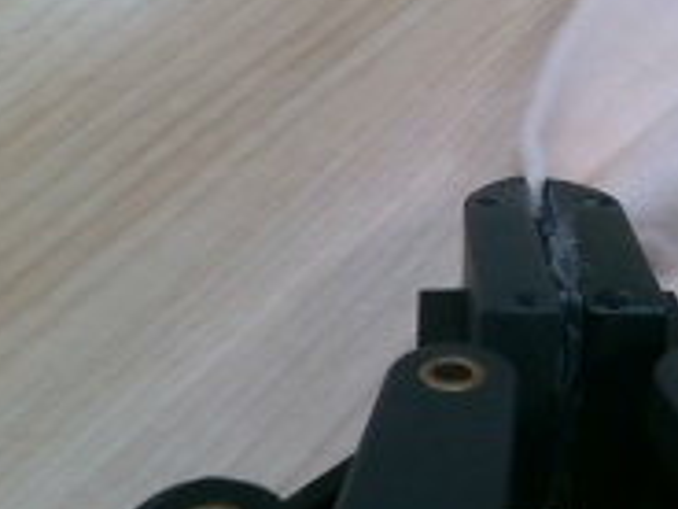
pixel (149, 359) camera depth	11.5 centimeters
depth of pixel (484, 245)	8.6 centimeters
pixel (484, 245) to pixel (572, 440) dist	2.2 centimeters
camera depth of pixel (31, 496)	10.9 centimeters
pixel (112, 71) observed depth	13.3 centimeters
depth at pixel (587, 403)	7.7 centimeters
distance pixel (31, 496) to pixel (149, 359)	2.2 centimeters
